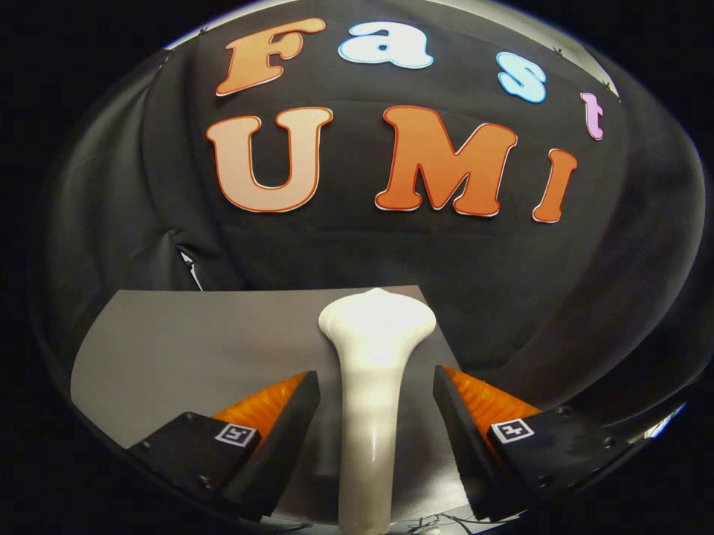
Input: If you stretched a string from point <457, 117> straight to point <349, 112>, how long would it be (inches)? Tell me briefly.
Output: Taking depth into account, point <457, 117> and point <349, 112> are 10.6 in apart.
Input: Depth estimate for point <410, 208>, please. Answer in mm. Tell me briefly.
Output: The camera is separated from point <410, 208> by 621 mm.
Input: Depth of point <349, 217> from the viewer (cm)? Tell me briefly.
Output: Seen from the camera, point <349, 217> lies at a depth of 65.4 cm.
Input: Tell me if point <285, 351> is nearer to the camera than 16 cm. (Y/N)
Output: N
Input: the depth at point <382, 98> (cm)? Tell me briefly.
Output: Looking through the camera, point <382, 98> is about 43.8 cm away.
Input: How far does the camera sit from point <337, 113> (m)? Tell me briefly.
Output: Along the camera's viewing axis, point <337, 113> is 0.470 m out.
